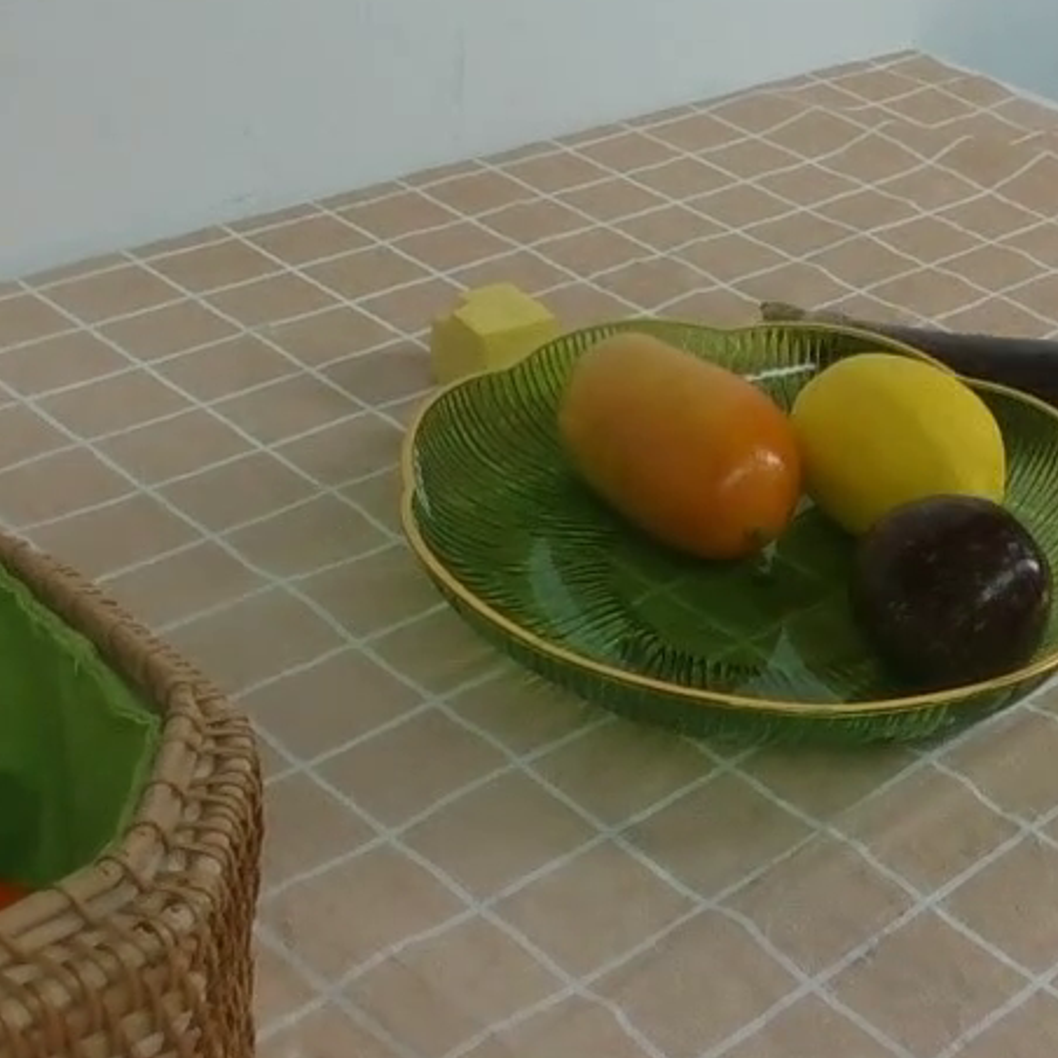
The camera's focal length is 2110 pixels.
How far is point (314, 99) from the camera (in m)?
0.954
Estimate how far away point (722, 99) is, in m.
1.165
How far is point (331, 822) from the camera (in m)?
0.605
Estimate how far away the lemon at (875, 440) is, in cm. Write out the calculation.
Physical size ≈ 6.4 cm
Endpoints: (804, 458), (988, 413)
Apparent size = √((988 − 804)² + (458 − 413)²) = 189 px
Distance from the camera = focal length × physical size / apparent size = 2110 × 6.4 / 189 = 71.4 cm
